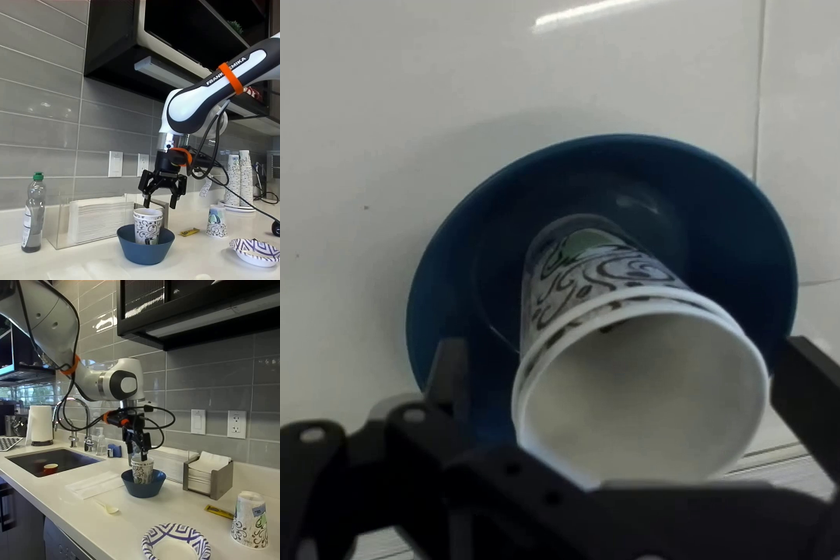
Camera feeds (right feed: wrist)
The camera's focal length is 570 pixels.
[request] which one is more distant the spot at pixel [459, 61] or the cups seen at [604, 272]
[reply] The spot at pixel [459, 61]
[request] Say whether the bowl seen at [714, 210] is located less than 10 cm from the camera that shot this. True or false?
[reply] False
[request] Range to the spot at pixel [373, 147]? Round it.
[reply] 27 cm
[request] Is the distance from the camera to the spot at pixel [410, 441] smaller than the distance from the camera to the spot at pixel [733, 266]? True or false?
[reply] True
